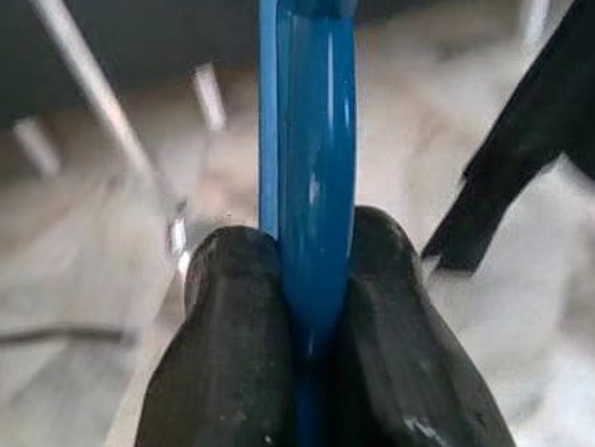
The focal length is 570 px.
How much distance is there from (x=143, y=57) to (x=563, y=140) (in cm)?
72.8

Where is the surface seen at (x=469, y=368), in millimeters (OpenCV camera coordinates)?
(19, 16, 63)

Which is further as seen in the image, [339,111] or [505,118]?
[505,118]

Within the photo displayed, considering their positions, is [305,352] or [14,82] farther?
[14,82]

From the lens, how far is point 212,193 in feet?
3.734

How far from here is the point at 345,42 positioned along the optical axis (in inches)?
2.62

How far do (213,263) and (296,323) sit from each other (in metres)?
0.013

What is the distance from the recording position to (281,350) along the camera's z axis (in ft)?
0.206

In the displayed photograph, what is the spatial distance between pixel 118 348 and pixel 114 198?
1.186ft

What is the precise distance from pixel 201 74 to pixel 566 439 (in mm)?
894

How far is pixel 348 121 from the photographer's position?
0.225 ft

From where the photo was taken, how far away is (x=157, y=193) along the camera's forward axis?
2.004ft

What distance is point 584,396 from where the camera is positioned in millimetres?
812

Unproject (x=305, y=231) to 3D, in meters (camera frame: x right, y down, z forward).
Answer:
(0.001, 0.001, 0.070)

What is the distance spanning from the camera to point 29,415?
87.9 centimetres

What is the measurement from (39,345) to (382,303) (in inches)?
40.36

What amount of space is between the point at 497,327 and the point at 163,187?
562 mm

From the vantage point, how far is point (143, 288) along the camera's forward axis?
1.009 meters

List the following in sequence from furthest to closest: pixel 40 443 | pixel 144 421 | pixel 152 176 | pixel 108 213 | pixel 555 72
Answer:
1. pixel 108 213
2. pixel 40 443
3. pixel 152 176
4. pixel 555 72
5. pixel 144 421

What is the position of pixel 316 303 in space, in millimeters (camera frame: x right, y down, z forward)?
(2, 10, 71)

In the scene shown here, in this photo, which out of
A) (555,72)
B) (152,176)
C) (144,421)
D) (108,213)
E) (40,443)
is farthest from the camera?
(108,213)

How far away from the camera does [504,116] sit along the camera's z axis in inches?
20.87

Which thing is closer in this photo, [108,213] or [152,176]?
[152,176]
